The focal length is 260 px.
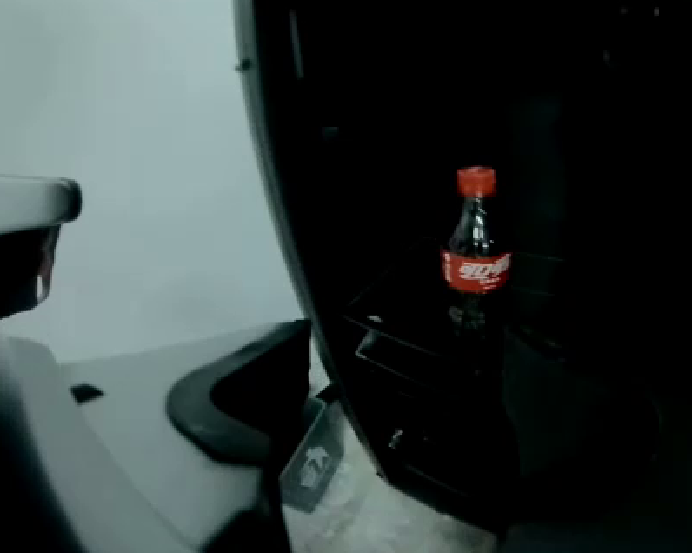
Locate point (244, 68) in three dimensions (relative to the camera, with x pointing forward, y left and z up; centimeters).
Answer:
(17.8, 9.6, 16.6)

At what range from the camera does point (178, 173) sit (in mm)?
457

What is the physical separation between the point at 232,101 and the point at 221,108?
27 millimetres

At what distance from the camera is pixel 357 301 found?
333mm

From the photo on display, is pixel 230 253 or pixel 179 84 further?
pixel 230 253

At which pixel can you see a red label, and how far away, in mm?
(473, 263), 189 mm

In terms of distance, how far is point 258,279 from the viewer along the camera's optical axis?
2.091ft

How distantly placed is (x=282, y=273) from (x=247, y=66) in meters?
0.525

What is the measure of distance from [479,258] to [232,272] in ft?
1.769

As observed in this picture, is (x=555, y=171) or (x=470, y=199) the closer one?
(x=470, y=199)

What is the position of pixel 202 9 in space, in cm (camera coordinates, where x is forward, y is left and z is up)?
(34.1, 32.9, 48.9)

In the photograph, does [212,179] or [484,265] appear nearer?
[484,265]

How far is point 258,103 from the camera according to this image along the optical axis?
187mm

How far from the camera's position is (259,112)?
0.627 ft

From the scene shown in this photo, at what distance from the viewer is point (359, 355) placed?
35.9 centimetres

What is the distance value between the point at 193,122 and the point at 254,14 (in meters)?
0.377

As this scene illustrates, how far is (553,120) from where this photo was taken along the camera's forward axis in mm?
242

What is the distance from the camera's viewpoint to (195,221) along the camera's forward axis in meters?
0.510
